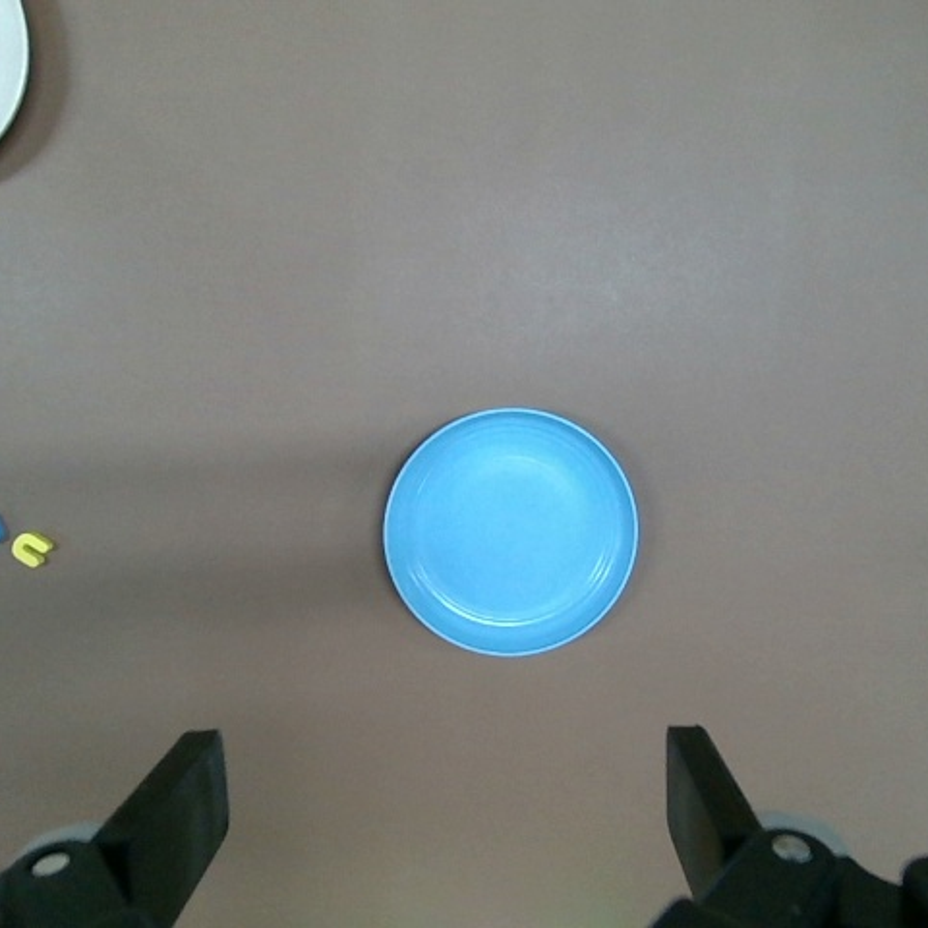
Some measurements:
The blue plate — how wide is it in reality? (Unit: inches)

approximately 7.8 inches

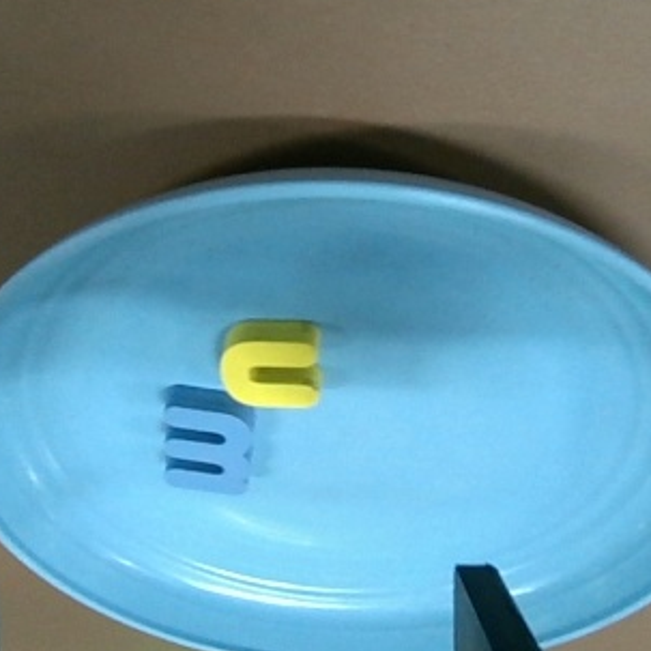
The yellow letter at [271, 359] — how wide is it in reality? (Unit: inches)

approximately 0.9 inches

